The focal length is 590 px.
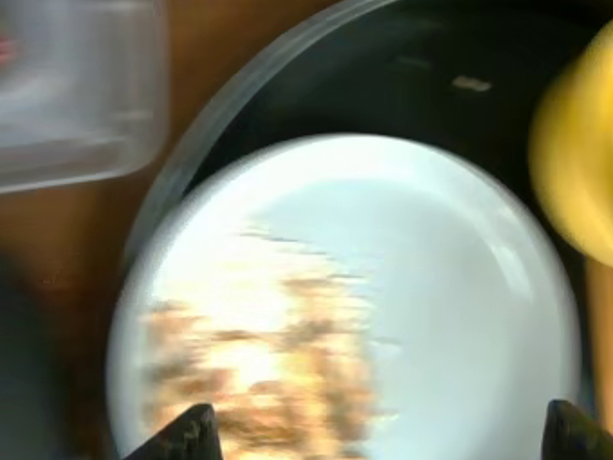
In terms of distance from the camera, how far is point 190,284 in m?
0.24

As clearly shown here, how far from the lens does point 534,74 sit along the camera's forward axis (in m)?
0.27

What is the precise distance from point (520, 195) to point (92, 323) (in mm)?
194

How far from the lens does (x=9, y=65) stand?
0.24 meters

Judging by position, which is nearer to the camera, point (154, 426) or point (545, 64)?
point (154, 426)

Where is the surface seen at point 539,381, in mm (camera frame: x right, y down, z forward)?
(106, 69, 255)

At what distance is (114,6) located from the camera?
24.9cm

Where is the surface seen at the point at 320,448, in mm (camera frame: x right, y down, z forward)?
(6, 89, 241)

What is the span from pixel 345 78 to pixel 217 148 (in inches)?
2.51

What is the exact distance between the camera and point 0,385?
0.24m

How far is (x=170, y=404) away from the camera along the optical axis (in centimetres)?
23.3

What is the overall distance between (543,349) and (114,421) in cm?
18.1

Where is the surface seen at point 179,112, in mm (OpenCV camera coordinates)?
(-52, -49, 253)

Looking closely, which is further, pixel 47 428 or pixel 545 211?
pixel 545 211

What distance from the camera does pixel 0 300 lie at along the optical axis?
0.794ft

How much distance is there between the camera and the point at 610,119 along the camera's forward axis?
269 millimetres

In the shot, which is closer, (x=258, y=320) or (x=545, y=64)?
(x=258, y=320)

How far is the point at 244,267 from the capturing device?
24.6cm

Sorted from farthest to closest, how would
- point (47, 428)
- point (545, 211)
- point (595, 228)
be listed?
point (545, 211)
point (47, 428)
point (595, 228)

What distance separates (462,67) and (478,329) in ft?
0.40

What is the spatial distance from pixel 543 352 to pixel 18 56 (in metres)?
0.25

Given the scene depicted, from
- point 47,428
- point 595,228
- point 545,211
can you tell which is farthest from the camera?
point 545,211
